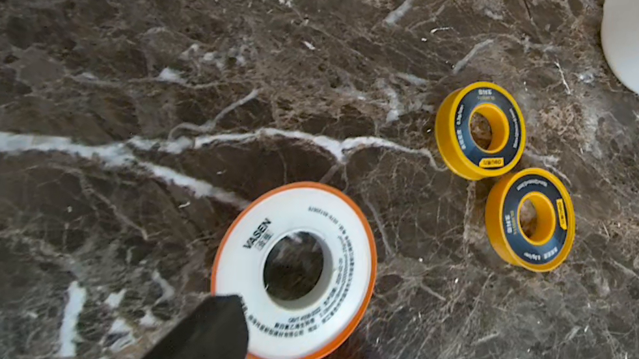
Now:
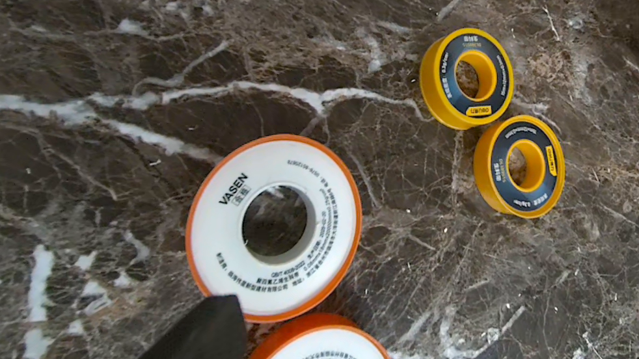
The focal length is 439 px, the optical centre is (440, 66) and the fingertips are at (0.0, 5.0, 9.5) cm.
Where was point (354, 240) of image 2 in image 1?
[368, 288]
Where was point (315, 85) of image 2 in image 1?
[336, 133]
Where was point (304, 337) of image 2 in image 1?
out of view
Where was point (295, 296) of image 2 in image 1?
[310, 342]
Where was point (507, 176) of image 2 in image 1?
[518, 228]
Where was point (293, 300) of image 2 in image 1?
[308, 346]
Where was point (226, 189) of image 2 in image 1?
[250, 234]
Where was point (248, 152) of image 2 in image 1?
[273, 198]
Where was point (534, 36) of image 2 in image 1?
[546, 90]
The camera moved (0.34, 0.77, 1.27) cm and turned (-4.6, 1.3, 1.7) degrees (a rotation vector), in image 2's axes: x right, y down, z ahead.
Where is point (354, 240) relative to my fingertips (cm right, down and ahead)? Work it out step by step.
Same point in image 1: (368, 288)
Lens distortion: small
Without the rotation = (368, 288) rotated by (4.6, -1.3, -1.7) degrees = (366, 248)
Parallax in x = 366 - 354 = 12 px
Pixels from centre = 366 - 440 = -74 px
Depth = (focal length · move right - pixels from centre · move ahead) / parallax = (439 · 0.34 - (-74) · 1.27) / 12 = (149.26 - (-93.98)) / 12 = 243.24 / 12 = 20.3 cm
Right of the camera ≈ -4.0 cm
Down from the camera ≈ 7.5 cm
Offset = (right, down, depth) - fingertips = (-4.0, 7.5, 20.3) - (0.0, 5.0, 9.5) = (-4.0, 2.5, 10.8) cm
Between the fingers? no
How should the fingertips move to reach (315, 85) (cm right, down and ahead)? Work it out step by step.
Same point in image 1: (336, 133)
Lens distortion: small, but non-square pixels can throw off triangulation
Estimated depth ≈ 23.4 cm
Right of the camera = (x - centre x) · depth / focal length = (315 - 440) · 23.4 / 439 = -6.7 cm
Down from the camera = (y - centre y) · depth / focal length = (85 - 66) · 23.4 / 439 = 1.0 cm
Offset = (right, down, depth) - fingertips = (-6.7, 1.0, 23.4) - (0.0, 5.0, 9.5) = (-6.7, -4.0, 13.9) cm
Between the fingers? no
